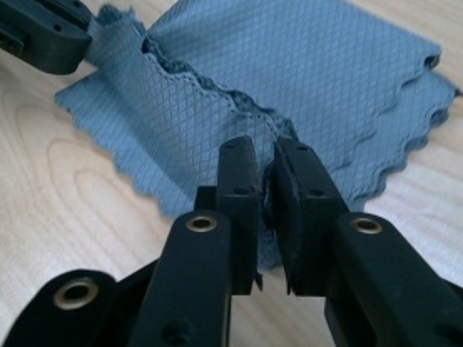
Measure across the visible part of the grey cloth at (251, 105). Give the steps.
Actual size ≈ 12.5 cm
Endpoints: (91, 29), (390, 171)
Apparent size = √((390 − 91)² + (171 − 29)²) = 331 px
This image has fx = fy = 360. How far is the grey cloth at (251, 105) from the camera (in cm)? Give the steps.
Distance = focal length × actual size ÷ apparent size = 360 × 12.5 ÷ 331 = 13.6 cm
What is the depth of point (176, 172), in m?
0.124
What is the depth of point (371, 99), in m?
0.140
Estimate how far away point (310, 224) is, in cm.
7.3
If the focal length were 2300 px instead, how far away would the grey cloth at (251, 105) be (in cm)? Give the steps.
Distance = focal length × actual size ÷ apparent size = 2300 × 12.5 ÷ 331 = 86.9 cm
